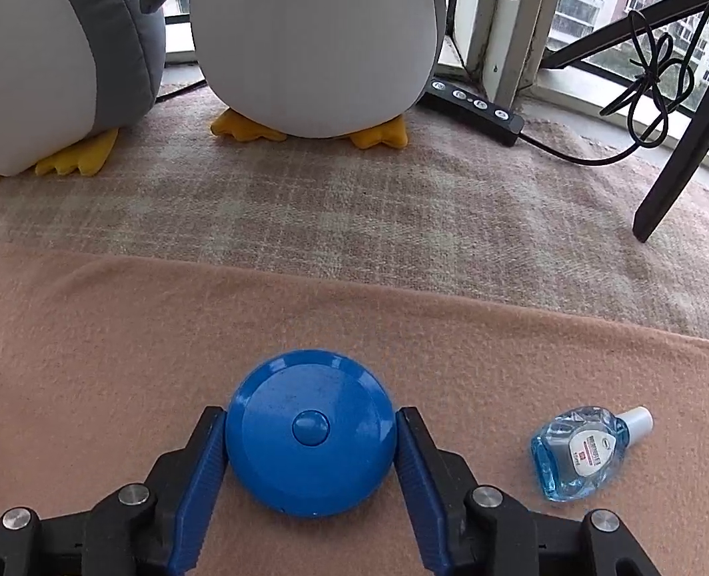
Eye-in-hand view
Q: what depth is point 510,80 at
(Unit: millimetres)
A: 220 millimetres
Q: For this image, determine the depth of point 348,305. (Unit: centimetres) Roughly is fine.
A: 15 centimetres
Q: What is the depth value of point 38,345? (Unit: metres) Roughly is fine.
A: 0.14 metres
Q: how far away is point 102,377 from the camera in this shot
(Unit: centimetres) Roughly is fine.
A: 13 centimetres
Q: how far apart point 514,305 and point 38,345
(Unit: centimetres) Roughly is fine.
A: 20 centimetres
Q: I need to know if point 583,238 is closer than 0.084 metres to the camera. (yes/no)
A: No
